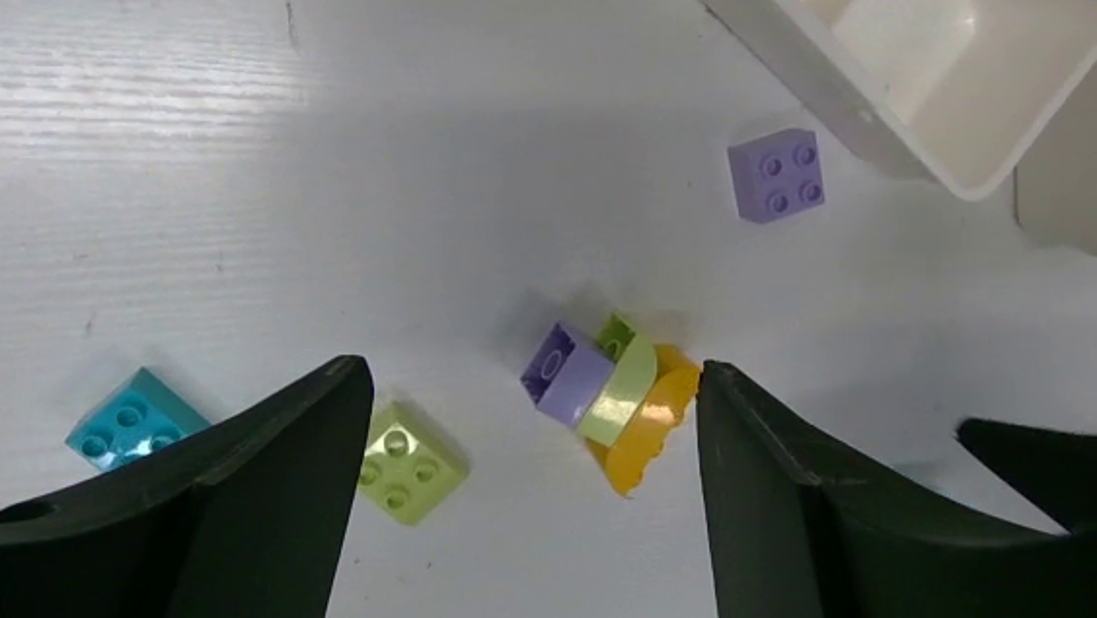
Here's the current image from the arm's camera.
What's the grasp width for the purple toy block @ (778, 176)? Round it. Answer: 0.04 m
